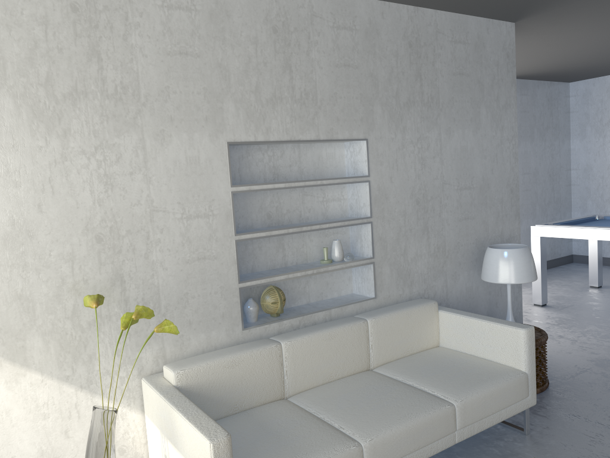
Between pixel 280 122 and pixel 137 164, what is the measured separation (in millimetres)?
815

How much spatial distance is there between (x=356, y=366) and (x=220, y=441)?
1238 mm

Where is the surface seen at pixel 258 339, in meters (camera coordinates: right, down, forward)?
(-0.25, 0.60, 2.85)

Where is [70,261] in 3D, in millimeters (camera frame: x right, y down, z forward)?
(-1023, 142, 2306)

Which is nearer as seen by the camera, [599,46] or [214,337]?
[214,337]

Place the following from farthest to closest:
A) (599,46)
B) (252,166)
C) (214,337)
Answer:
(599,46), (252,166), (214,337)

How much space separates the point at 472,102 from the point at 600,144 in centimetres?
430

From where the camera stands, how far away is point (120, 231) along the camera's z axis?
2.42 meters

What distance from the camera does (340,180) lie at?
3101mm

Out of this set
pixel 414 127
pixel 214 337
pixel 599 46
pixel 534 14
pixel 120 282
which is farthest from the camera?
pixel 599 46

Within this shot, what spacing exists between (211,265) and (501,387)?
159 centimetres

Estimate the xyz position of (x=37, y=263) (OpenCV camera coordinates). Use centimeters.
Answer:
(-113, 15, 224)

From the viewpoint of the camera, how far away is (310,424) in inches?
92.3

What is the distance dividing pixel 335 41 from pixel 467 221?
5.19 feet

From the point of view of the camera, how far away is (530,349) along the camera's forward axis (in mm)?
2815

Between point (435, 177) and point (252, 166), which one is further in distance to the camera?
point (435, 177)

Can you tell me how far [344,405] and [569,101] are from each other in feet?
21.1

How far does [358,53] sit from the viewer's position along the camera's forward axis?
10.3ft

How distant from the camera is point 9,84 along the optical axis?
2148 millimetres

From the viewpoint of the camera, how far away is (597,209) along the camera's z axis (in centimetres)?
714

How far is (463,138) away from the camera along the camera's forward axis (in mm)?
3681

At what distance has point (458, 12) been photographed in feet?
11.7
